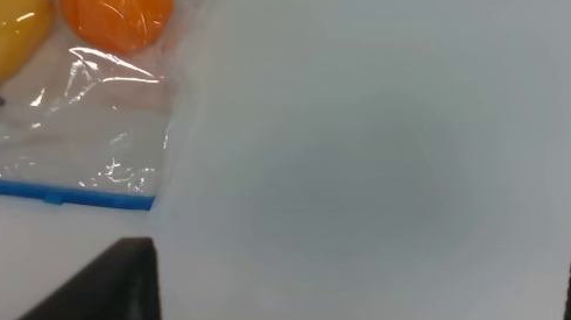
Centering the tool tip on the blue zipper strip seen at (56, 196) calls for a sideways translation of 16.8 cm left.
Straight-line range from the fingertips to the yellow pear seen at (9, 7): 43.5 cm.
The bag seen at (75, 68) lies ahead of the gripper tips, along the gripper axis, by 38.1 cm.
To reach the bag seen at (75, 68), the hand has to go left.
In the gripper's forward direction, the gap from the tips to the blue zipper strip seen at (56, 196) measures 29.0 cm.
